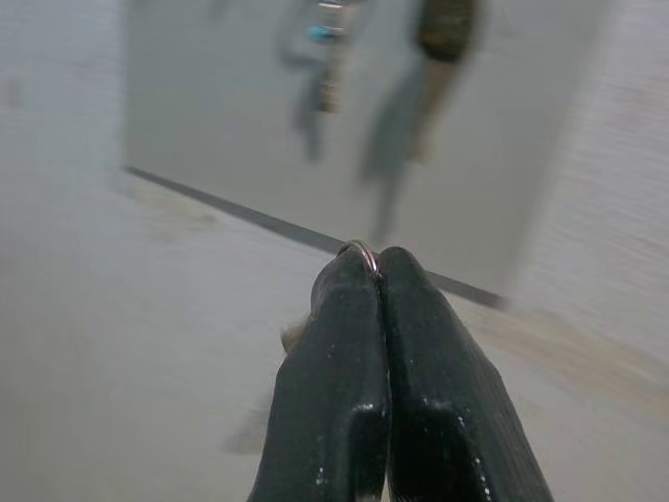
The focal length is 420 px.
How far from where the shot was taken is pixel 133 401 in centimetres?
43.2

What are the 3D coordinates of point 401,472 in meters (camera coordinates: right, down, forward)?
(0.010, 0.033, 0.063)

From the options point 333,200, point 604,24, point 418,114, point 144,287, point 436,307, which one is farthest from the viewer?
point 144,287

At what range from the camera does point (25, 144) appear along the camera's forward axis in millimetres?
403

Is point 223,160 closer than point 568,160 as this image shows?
No

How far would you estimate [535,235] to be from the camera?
0.714 ft

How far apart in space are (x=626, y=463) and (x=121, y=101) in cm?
40.9

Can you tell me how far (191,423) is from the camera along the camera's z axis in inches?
15.58

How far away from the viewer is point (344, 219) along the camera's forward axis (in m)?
0.26

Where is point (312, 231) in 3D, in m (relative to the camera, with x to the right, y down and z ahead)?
(-0.014, -0.010, 0.276)

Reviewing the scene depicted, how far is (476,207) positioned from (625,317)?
0.299ft

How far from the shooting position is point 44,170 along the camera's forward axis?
0.40m

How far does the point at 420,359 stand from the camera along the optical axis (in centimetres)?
6.2

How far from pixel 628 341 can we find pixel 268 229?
21.9 cm

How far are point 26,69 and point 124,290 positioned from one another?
21.2cm

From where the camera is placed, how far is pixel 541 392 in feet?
0.79

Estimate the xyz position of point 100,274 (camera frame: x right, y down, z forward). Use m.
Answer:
(-0.220, 0.026, 0.401)

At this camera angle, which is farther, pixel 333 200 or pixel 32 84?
pixel 32 84

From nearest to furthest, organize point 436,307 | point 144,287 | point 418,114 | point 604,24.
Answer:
point 436,307, point 604,24, point 418,114, point 144,287

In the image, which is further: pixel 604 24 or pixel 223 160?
pixel 223 160

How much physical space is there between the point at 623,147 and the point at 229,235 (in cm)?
24.4

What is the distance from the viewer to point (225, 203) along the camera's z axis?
0.31 meters

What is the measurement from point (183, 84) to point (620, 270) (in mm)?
288
